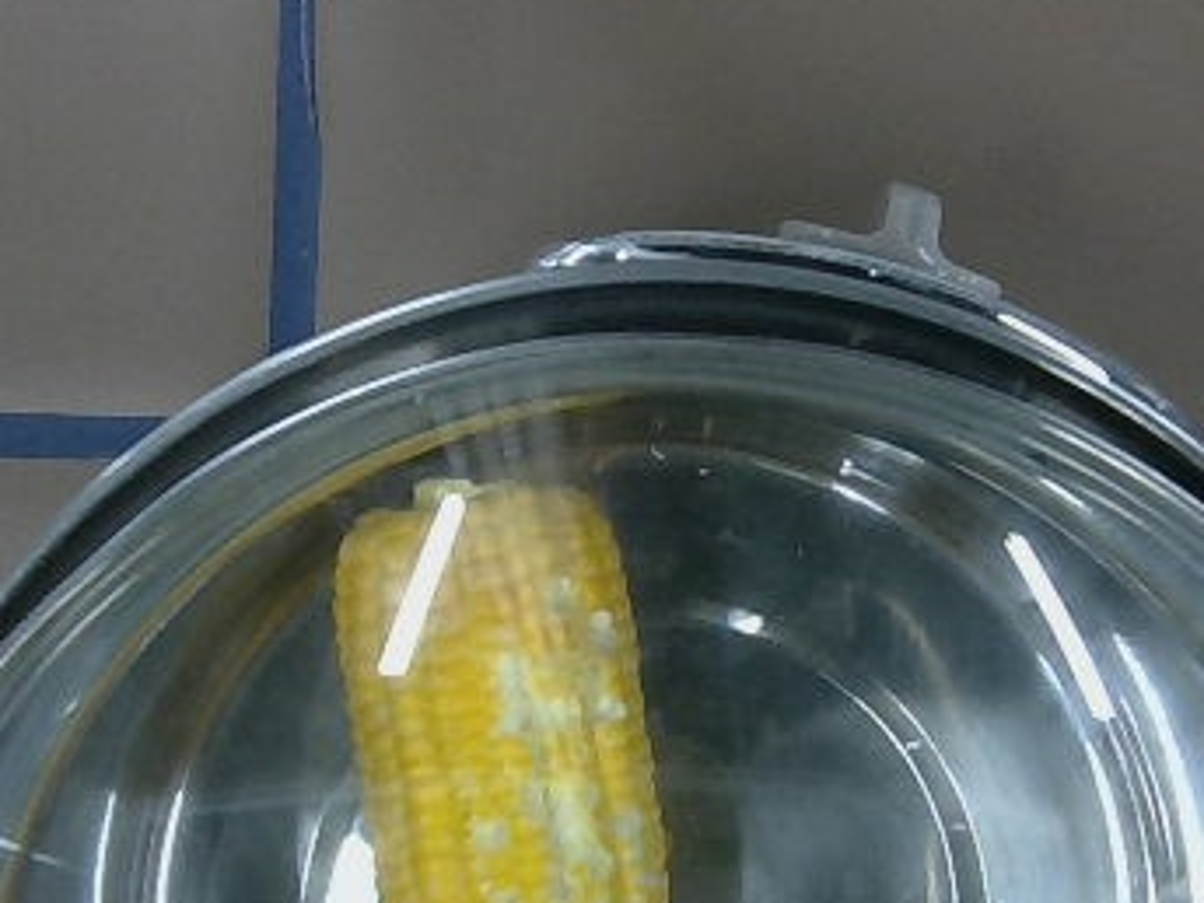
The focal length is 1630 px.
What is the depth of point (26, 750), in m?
0.23
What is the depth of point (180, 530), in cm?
23.0
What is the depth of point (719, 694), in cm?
32.2
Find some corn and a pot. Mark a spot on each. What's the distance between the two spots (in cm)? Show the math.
Corn: pixel (491, 656), depth ≈ 26.6 cm
Pot: pixel (1058, 831), depth ≈ 30.4 cm
Offset in the image plane ≈ 10.9 cm
Depth offset = 30.4 - 26.6 = 3.8 cm
Straight-line distance = √(offset in the image plane² + depth offset²) = √(10.9² + 3.8²) = 11.5 cm
